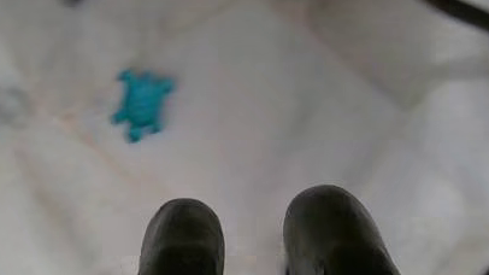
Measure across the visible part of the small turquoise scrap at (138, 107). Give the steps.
Actual size ~ 9.5 cm
Edges: (129, 142), (149, 72)
Size in the image = sqrt((149 - 129)**2 + (142 - 72)**2) = 73 px
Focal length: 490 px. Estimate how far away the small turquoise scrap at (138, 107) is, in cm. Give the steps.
Depth = focal length * actual size / size in the image = 490 * 9.5 / 73 = 63.8 cm
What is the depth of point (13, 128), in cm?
65.1
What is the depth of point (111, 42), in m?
0.641
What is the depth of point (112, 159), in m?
0.638
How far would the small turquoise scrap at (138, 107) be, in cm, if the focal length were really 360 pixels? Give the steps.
Depth = focal length * actual size / size in the image = 360 * 9.5 / 73 = 46.8 cm
